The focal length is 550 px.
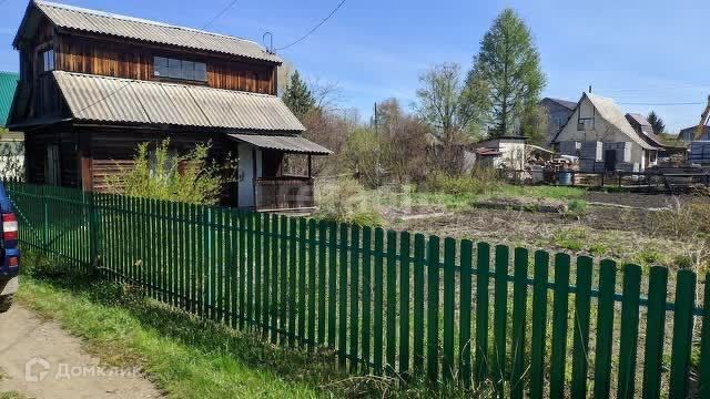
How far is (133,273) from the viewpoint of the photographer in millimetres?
7328

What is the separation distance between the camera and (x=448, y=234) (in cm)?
1273

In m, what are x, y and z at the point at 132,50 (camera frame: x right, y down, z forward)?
(-7.44, -4.99, 18.31)

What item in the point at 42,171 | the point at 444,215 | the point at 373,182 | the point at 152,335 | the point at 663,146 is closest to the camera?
the point at 152,335

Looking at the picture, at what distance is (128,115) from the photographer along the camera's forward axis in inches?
651

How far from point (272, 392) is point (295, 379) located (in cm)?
35

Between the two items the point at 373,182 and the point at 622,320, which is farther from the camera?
the point at 373,182

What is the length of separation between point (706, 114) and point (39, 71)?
19902 mm

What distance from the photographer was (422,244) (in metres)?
4.21

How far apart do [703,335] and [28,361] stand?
529 cm

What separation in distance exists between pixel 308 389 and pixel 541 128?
56119 mm

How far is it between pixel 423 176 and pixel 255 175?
34.3 ft

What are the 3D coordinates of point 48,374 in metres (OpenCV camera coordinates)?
(-2.61, 1.49, 4.66)

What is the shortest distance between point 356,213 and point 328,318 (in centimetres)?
948

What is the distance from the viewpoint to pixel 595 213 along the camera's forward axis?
17.3m

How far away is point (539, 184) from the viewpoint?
33562 mm

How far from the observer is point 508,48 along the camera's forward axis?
5556cm

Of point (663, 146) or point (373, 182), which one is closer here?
point (373, 182)

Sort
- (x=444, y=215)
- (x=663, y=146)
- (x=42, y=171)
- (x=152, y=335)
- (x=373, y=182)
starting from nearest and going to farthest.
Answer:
(x=152, y=335) → (x=444, y=215) → (x=42, y=171) → (x=373, y=182) → (x=663, y=146)

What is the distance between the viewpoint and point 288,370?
15.2 feet

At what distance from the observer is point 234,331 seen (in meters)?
5.65

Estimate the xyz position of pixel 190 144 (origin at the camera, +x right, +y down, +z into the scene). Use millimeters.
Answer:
(-5546, -1849, 18438)
